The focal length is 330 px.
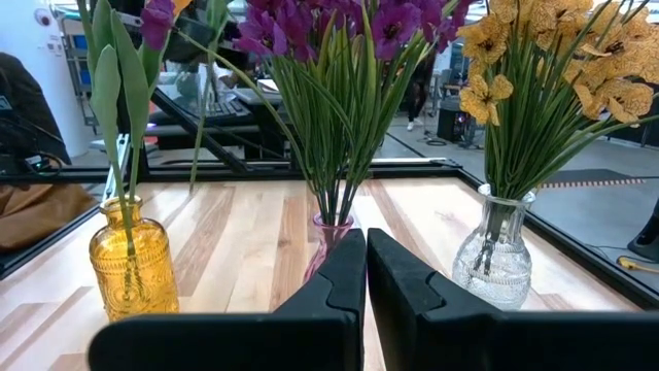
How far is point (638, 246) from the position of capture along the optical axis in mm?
2238

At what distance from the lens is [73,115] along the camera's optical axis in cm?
366.9

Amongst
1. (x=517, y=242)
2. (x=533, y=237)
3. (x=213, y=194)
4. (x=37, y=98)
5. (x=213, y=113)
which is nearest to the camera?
(x=517, y=242)

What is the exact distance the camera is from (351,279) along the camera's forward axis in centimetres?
6.9

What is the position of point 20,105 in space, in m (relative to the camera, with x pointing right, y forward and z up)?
(-1.127, 1.192, 0.297)

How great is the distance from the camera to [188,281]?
402mm

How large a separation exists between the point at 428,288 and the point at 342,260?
2.2cm

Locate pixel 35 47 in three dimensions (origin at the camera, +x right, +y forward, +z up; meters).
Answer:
(-2.988, 3.328, 1.409)

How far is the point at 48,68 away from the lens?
3.436 m

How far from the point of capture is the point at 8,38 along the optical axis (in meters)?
3.121

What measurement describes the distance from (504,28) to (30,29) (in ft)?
15.089

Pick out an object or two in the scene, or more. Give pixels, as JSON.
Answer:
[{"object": "pink vase", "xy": [332, 229]}, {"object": "clear glass vase", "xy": [496, 256]}]

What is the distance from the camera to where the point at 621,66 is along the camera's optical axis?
0.214 metres

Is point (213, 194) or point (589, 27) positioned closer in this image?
point (589, 27)

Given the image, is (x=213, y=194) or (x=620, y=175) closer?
(x=213, y=194)

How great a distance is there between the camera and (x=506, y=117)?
0.278 m

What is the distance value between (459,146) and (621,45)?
466.5 cm

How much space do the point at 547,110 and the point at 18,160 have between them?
0.947 metres
